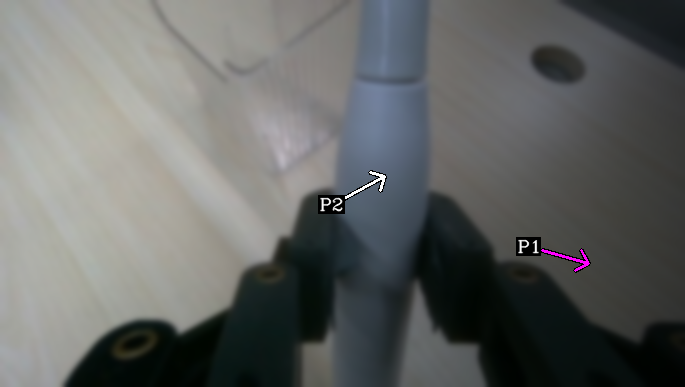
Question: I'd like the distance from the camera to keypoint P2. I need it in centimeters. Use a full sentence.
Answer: The estimated depth of keypoint P2 from the camera is 8.1 cm.

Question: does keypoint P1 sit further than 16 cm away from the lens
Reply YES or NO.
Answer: YES

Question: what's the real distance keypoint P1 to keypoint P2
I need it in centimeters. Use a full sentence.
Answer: In the real scene, keypoint P1 and keypoint P2 are separated by 22.8 cm, point to point.

